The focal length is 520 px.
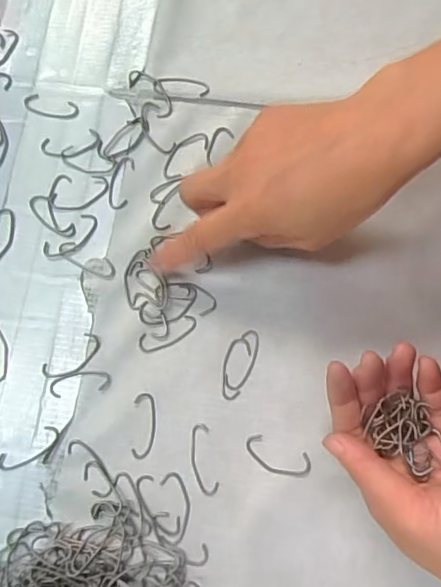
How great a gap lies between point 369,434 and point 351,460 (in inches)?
0.97

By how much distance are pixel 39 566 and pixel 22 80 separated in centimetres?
30.2

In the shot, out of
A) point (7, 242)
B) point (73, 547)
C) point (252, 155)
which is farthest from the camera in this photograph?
point (7, 242)

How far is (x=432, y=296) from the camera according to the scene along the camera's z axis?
0.312 metres

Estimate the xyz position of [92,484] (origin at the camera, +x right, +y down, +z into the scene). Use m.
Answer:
(-0.074, 0.110, 0.296)

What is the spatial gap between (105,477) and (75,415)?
4.0 centimetres

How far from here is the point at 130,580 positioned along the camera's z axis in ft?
0.920

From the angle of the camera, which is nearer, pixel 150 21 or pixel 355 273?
pixel 355 273

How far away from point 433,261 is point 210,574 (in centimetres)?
22.4

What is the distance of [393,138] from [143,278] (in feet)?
0.536

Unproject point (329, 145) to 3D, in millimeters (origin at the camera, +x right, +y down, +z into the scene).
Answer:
(51, -69, 243)

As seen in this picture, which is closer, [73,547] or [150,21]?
[73,547]

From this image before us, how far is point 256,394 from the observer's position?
30.4 centimetres

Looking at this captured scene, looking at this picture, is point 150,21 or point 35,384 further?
point 150,21

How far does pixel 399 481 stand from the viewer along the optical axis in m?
0.242

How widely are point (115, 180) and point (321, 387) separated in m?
0.183

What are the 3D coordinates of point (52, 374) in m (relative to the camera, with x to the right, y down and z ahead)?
(-0.101, 0.049, 0.310)

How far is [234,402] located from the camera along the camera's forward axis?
304 mm

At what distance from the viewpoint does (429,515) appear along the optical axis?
228 mm

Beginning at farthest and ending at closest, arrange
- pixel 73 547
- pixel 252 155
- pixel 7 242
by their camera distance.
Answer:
1. pixel 7 242
2. pixel 73 547
3. pixel 252 155

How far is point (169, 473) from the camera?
0.297 meters

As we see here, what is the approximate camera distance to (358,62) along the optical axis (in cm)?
34.5

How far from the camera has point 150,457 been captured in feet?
0.979
